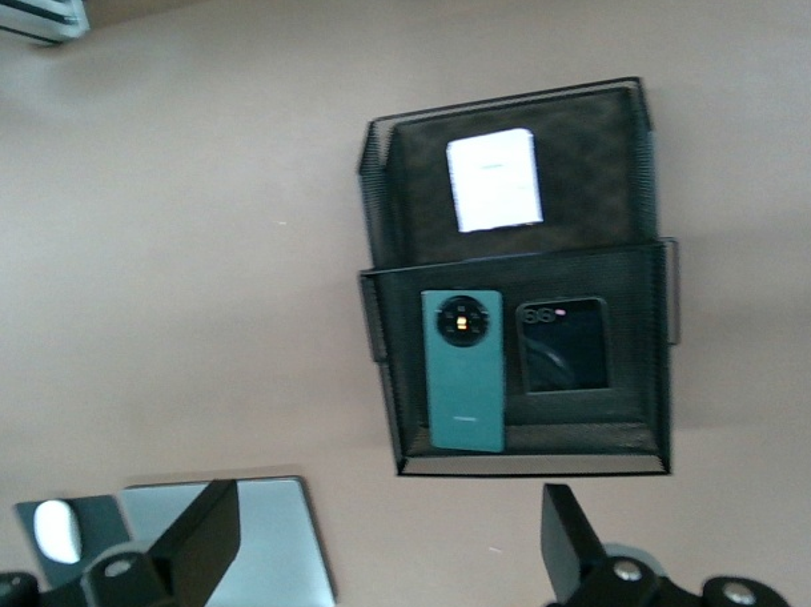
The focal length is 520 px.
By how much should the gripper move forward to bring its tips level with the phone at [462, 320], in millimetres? 294 millimeters
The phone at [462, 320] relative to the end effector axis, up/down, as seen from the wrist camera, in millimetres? 15 millimeters up
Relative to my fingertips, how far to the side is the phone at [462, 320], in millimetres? 43 millimeters right
